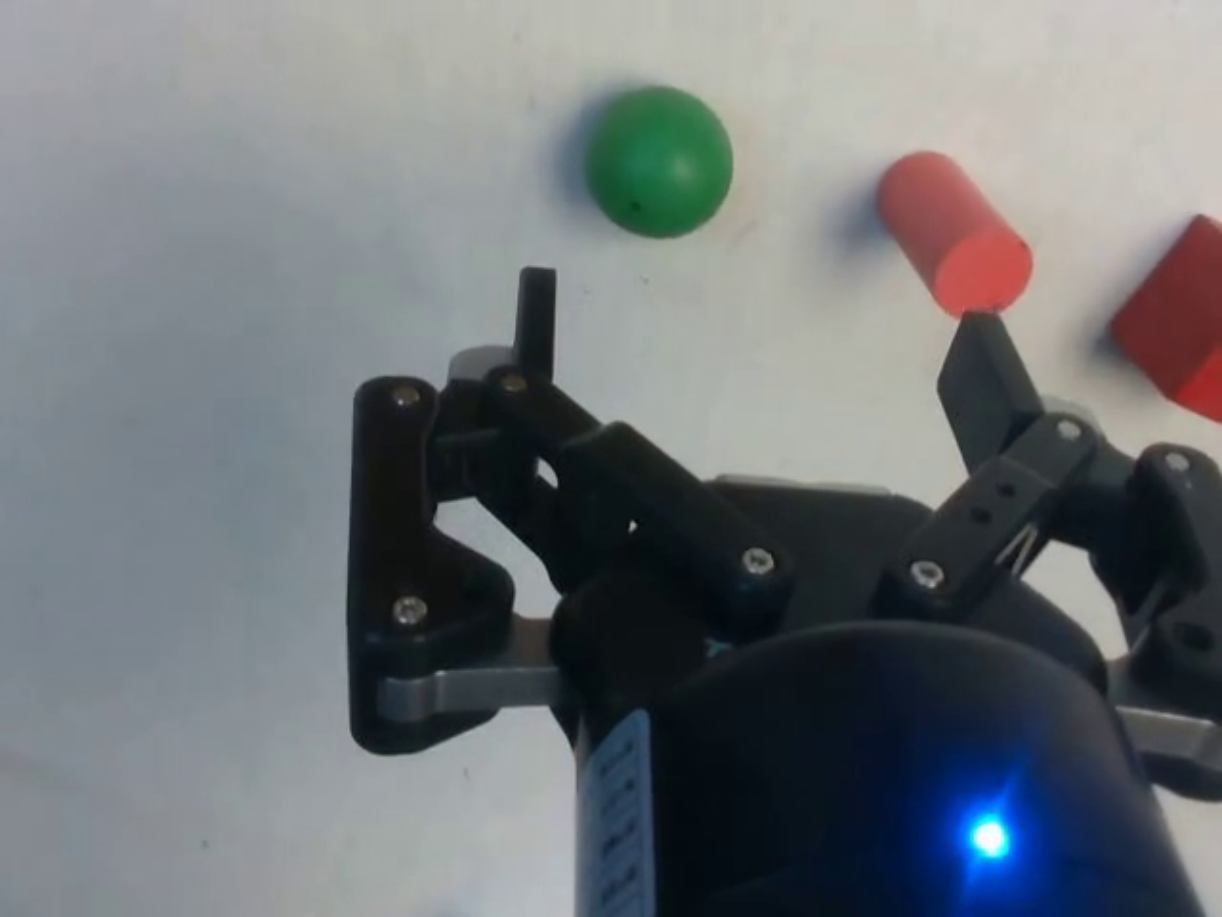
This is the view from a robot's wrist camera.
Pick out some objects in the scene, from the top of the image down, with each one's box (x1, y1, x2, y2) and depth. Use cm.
1. green ball: [586, 86, 733, 239], 32.9 cm
2. red cylinder: [876, 151, 1033, 317], 33.2 cm
3. red cube: [1111, 216, 1222, 422], 39.4 cm

